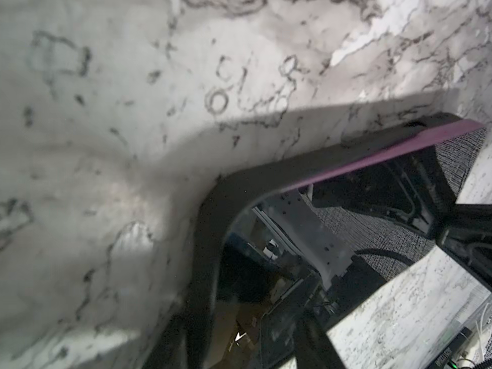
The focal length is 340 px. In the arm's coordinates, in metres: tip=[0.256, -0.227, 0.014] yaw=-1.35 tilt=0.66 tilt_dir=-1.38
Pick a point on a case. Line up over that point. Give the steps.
Case: pixel (209, 227)
Where the gripper would land: (235, 333)
Gap right in the image ≈ -0.003 m
Gap up in the image ≈ 0.033 m
Image right, in the arm's axes = (cos(yaw), sin(yaw)) = (cos(-1.35), sin(-1.35)) = (0.219, -0.976)
Image up, in the arm's axes = (-sin(yaw), cos(yaw)) = (0.976, 0.219)
Move = gap right · image right + gap up · image up = -0.003 · (0.219, -0.976) + 0.033 · (0.976, 0.219) = (0.032, 0.010) m
New position = tip + move = (0.256, -0.227) + (0.032, 0.010) = (0.288, -0.217) m
Length of the move = √(0.032² + 0.010²) = 0.034 m
Lined up before the move (within 0.02 m)? 0.034 ≥ 0.02, so no
